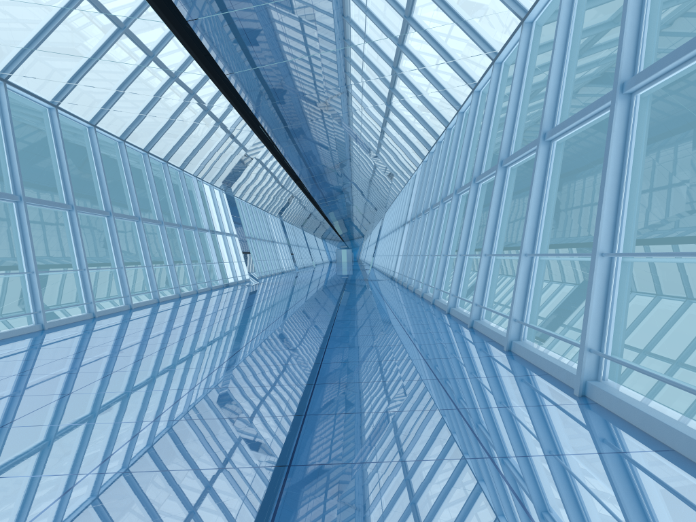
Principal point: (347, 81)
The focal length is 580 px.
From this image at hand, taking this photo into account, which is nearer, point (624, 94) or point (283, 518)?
point (283, 518)

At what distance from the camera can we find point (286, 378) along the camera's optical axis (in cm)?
498

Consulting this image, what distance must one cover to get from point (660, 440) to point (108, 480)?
111 inches

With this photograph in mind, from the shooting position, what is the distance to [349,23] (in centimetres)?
754

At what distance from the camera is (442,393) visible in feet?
14.0

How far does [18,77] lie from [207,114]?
3.47m

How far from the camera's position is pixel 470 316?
788cm

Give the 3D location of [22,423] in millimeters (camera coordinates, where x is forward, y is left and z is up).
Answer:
(3878, 2192, -2306)

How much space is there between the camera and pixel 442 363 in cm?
537

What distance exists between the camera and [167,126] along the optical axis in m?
13.2

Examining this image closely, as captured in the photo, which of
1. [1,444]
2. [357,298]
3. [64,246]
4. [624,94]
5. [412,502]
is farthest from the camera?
[64,246]

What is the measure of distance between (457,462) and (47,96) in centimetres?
1136

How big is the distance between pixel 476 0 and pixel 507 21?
138 cm

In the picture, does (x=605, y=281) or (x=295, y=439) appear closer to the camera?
(x=295, y=439)

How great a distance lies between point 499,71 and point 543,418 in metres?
7.99

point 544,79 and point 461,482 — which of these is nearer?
point 461,482

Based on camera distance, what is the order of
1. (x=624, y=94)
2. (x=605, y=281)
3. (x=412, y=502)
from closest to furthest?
1. (x=412, y=502)
2. (x=605, y=281)
3. (x=624, y=94)

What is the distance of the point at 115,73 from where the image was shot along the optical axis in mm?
9009

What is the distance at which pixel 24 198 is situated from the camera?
10429 mm

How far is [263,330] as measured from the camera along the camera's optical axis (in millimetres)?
8428

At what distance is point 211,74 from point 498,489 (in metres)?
7.00

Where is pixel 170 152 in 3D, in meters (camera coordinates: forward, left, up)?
(17.73, 5.48, -2.19)

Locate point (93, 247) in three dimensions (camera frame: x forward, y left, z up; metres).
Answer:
(30.76, 13.60, -8.88)
